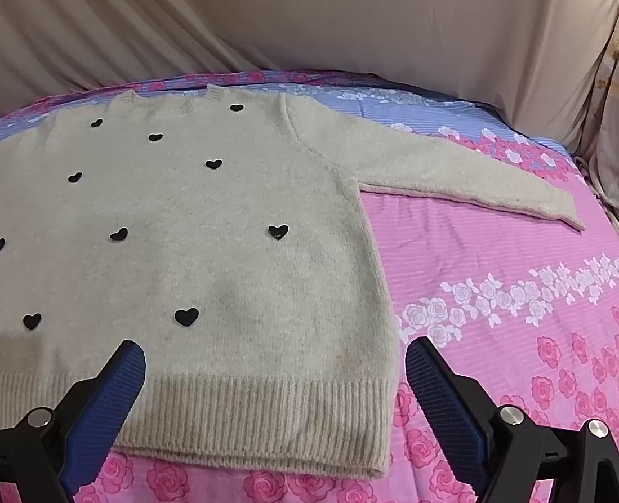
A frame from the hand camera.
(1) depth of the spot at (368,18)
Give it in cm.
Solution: The spot at (368,18) sits about 49.2 centimetres away.
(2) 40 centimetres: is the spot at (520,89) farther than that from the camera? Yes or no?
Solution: yes
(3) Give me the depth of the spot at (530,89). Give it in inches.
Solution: Somewhere near 21.1 inches.
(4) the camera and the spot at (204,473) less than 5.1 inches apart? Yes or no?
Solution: no
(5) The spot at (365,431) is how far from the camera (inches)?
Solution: Approximately 9.1 inches.
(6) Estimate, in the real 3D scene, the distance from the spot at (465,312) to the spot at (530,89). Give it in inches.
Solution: Somewhere around 20.3 inches.
